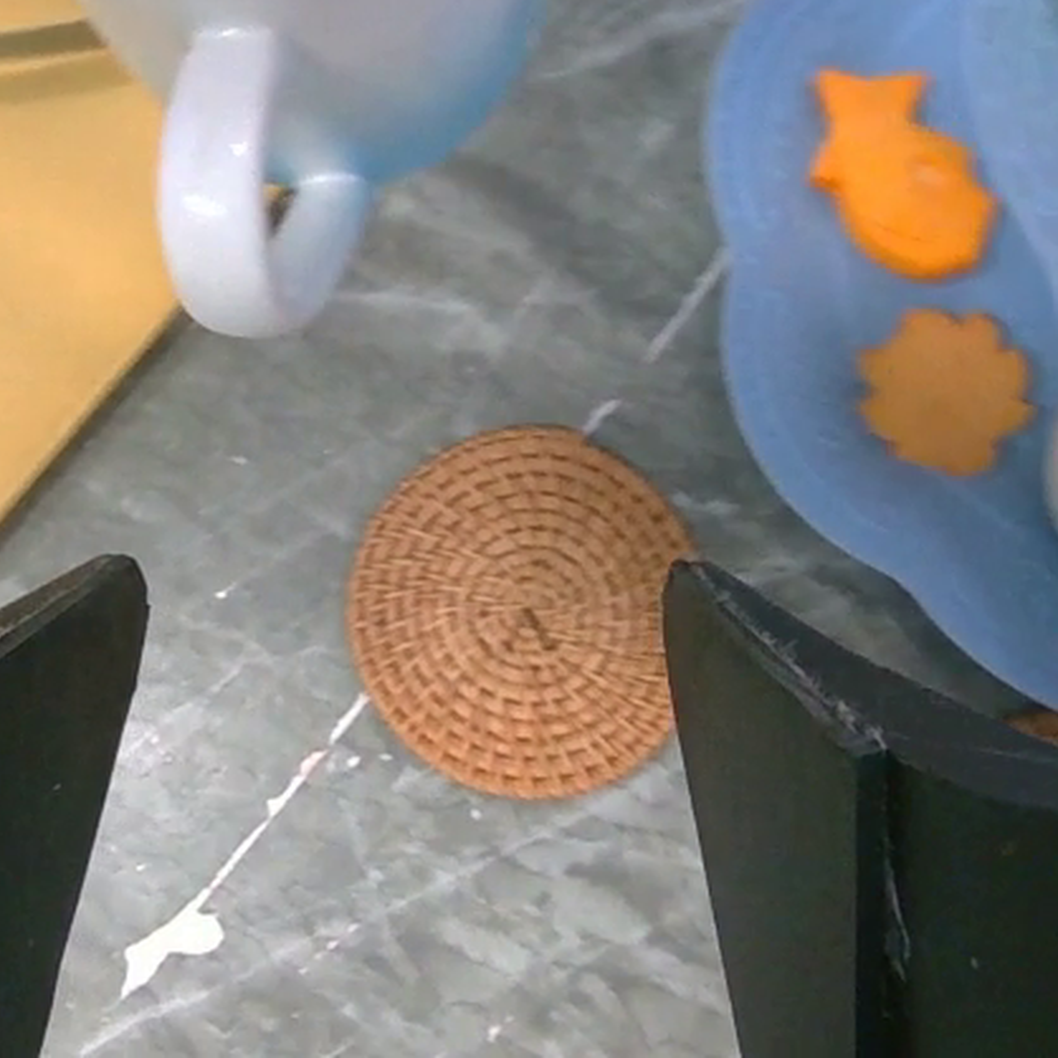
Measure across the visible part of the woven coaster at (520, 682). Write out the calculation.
Physical span ≈ 10.0 cm
Edges: (494, 794), (535, 426)
Span in pixels = √((535 − 494)² + (794 − 426)²) = 370 px
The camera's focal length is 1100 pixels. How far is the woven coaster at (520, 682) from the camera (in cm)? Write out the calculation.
Depth = focal length × physical span ÷ span in pixels = 1100 × 10.0 ÷ 370 = 29.7 cm
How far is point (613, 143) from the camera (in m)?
0.310
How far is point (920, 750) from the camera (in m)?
0.078
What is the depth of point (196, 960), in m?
0.303
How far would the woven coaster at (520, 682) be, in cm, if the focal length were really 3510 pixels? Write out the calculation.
Depth = focal length × physical span ÷ span in pixels = 3510 × 10.0 ÷ 370 = 94.9 cm
